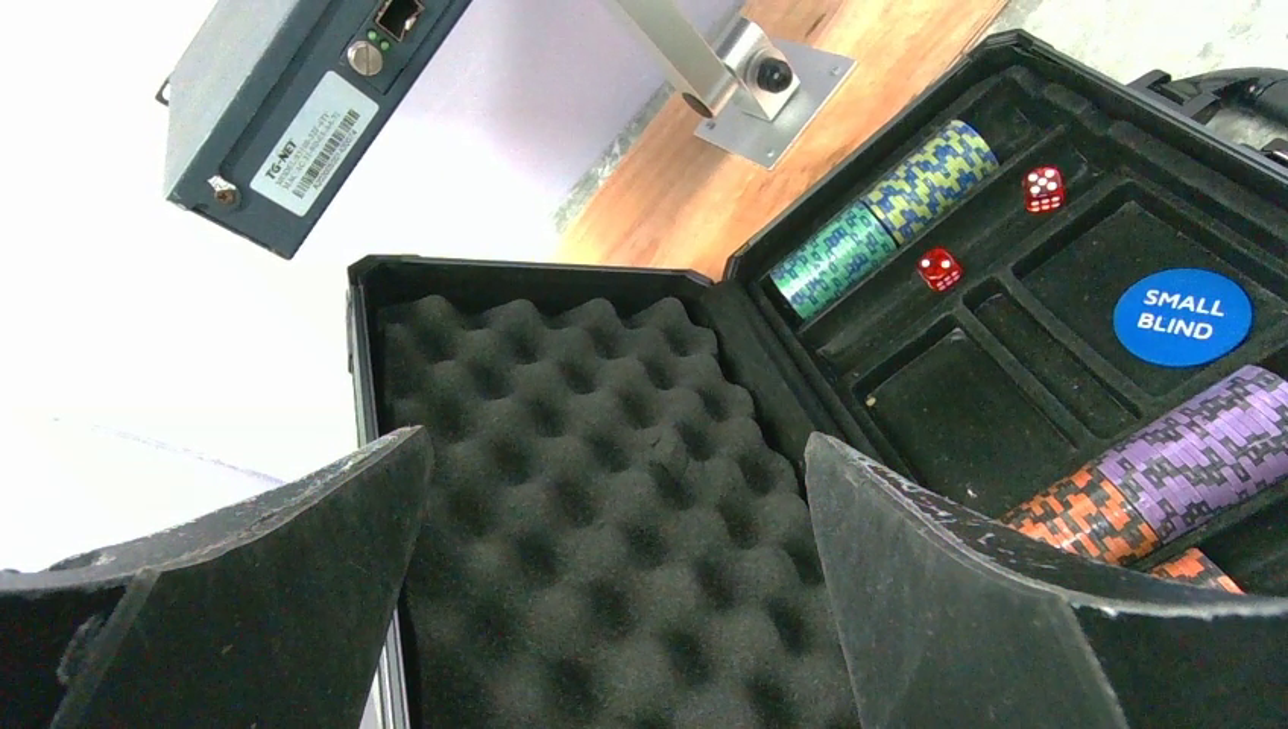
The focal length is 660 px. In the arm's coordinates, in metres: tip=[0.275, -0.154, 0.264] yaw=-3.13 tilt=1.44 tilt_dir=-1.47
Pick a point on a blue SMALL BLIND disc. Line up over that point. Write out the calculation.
Blue SMALL BLIND disc: at (1182, 318)
Going straight down, the gripper lands at: (912, 608)
Gap right in the image ≈ 0.145 m
Gap up in the image ≈ 0.110 m
Image right, in the arm's axes = (cos(yaw), sin(yaw)) = (cos(-3.13), sin(-3.13)) = (-1.000, -0.012)
Image up, in the arm's axes = (-sin(yaw), cos(yaw)) = (0.012, -1.000)
Move = gap right × image right + gap up × image up = 0.145 × (-1.000, -0.012) + 0.110 × (0.012, -1.000) = (-0.144, -0.112) m
Target = tip + move = (0.275, -0.154) + (-0.144, -0.112) = (0.131, -0.266) m
Distance to move = √((-0.144)² + (-0.112)²) = 0.182 m
Lined up to begin with (within 0.02 m)? 0.182 ≥ 0.02, so no
